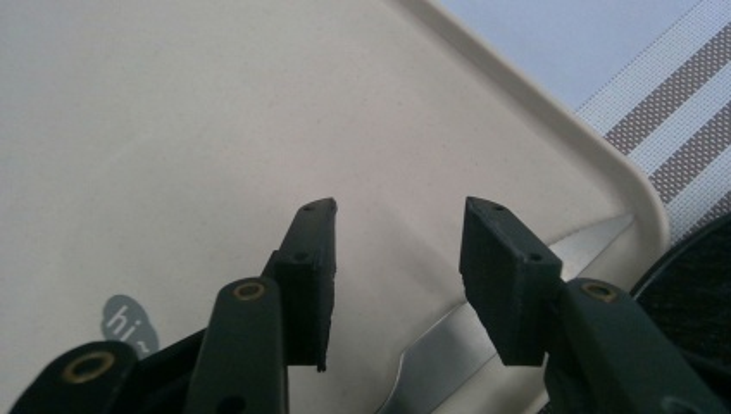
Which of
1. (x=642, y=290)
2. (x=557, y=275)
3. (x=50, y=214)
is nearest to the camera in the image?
(x=557, y=275)

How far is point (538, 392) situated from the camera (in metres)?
0.126

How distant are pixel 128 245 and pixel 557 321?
6.36 inches

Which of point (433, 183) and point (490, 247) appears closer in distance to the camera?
point (490, 247)

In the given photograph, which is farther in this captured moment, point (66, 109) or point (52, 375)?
point (66, 109)

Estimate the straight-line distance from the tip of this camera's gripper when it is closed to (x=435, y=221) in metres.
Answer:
0.040

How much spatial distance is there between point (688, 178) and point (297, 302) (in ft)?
0.520

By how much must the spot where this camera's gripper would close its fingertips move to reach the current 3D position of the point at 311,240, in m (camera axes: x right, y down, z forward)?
(-0.020, 0.001, -0.033)

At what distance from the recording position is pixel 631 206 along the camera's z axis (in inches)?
5.39

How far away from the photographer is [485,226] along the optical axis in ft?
0.284

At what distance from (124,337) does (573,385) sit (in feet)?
0.516

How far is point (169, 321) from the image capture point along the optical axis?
0.148 meters

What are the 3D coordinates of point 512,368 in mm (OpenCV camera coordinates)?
(52, 57, 131)

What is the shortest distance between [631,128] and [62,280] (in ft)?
0.797

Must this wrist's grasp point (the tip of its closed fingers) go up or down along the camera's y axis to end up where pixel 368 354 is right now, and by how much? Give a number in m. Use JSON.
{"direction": "down", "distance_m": 0.048}

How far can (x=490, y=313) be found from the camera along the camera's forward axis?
84 millimetres

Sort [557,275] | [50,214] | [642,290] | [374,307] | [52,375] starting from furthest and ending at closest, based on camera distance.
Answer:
[50,214], [374,307], [642,290], [557,275], [52,375]

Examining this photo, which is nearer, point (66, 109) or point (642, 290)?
point (642, 290)

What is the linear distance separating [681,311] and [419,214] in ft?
0.290

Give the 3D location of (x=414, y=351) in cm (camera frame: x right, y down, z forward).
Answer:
(1.8, 5.3, 13.6)

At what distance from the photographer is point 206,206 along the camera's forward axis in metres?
0.158

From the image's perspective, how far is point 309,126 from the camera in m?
0.163

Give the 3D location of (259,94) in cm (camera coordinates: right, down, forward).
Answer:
(-4.8, -5.1, 16.9)

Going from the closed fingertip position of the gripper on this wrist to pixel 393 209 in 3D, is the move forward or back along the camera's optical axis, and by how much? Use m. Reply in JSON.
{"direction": "forward", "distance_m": 0.038}

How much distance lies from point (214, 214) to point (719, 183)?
200 mm

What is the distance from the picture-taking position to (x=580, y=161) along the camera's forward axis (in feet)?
0.477

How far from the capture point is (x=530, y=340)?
0.243 ft
